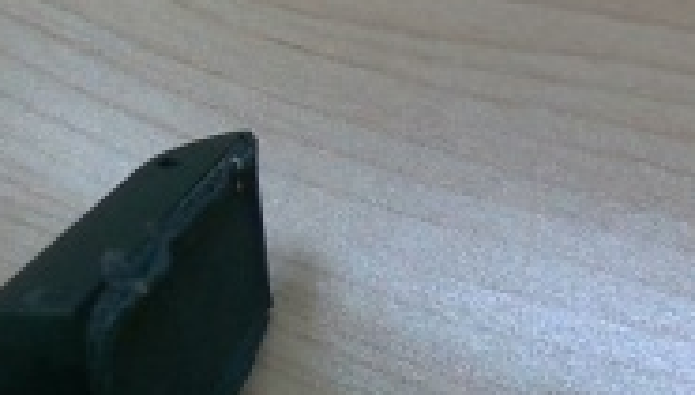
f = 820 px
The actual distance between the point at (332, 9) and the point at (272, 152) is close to 1.0 inches.
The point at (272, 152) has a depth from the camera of 4.7 inches.
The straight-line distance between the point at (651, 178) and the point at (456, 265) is 1.1 inches.
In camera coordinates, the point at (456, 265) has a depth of 4.2 inches.
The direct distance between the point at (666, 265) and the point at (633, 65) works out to 1.2 inches.
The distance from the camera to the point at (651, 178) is 4.2 inches.
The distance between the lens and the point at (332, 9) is 5.0 inches.
